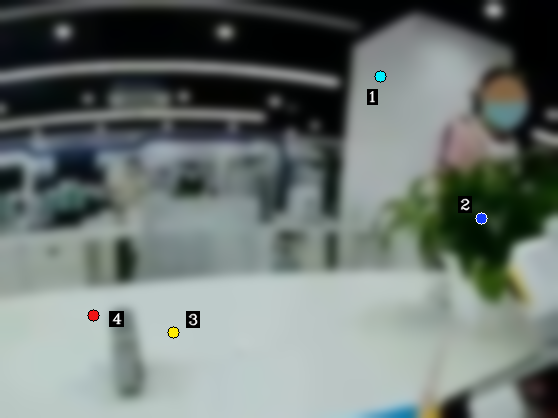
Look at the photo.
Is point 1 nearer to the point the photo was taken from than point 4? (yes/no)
No
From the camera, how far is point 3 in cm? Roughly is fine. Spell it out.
Sixty-eight centimetres
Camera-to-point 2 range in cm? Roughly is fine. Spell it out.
Sixty-eight centimetres
